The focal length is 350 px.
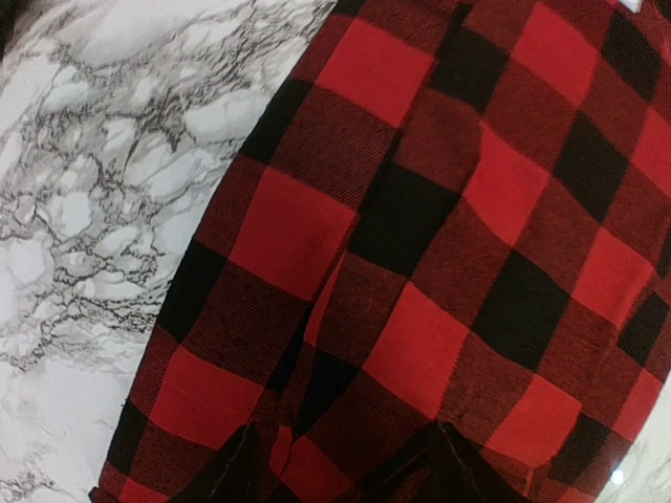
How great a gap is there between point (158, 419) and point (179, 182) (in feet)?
0.336

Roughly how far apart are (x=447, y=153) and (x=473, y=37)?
0.057 m

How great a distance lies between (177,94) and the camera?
0.138 metres

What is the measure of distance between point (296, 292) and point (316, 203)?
0.034m

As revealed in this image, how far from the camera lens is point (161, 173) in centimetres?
13.9

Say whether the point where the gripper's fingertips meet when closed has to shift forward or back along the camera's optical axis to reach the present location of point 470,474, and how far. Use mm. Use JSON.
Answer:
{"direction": "back", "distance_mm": 30}

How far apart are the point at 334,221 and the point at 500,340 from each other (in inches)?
3.12

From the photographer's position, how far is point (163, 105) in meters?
0.138

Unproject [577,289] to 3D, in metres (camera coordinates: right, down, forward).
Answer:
(0.102, 0.013, 0.130)

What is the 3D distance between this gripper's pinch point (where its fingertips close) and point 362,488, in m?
0.043

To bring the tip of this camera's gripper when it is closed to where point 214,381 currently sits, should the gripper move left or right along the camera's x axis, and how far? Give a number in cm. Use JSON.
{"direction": "left", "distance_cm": 5.2}

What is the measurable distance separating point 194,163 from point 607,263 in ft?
0.622

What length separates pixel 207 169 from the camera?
0.459 feet

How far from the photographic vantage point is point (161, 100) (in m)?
0.138

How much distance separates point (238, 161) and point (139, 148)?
0.053m

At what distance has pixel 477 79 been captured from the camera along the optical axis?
12.8 centimetres

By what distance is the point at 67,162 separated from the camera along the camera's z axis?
0.137 metres

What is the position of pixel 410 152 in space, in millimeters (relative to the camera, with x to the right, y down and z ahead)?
(27, -42, 133)

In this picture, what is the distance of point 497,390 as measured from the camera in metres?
0.122

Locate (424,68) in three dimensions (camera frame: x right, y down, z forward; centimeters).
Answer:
(3.5, -8.0, 13.2)

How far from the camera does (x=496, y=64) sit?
0.125 meters

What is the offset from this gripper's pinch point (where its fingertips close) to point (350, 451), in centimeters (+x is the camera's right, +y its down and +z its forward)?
(0.2, 2.0, 2.8)
